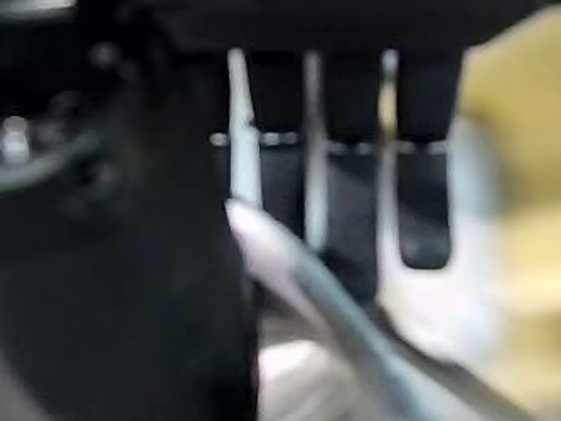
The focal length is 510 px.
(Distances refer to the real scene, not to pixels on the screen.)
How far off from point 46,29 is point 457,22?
4.7 centimetres

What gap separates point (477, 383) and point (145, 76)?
0.527 feet

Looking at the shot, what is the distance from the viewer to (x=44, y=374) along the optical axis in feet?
0.24

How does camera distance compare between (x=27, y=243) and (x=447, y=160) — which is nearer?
(x=27, y=243)

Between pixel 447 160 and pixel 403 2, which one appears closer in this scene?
pixel 403 2

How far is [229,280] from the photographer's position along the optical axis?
0.08 meters

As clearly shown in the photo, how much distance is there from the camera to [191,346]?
0.08 m

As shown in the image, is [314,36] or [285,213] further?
[285,213]

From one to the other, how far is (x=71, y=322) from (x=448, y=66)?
79 millimetres

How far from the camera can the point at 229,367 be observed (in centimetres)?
8.7

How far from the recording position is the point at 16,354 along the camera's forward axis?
7.1 cm

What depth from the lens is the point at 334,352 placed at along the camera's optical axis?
10.9 cm

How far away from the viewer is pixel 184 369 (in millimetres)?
80

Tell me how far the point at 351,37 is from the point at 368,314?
0.07 m

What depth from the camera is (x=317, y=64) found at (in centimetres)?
9.9

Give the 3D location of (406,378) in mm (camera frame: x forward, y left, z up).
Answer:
(115, -29, -37)

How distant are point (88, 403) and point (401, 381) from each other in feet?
0.21

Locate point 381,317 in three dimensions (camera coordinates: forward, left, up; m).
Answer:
(0.125, -0.025, -0.026)

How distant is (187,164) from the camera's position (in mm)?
69

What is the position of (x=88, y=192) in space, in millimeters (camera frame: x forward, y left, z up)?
(58, 20, 2)
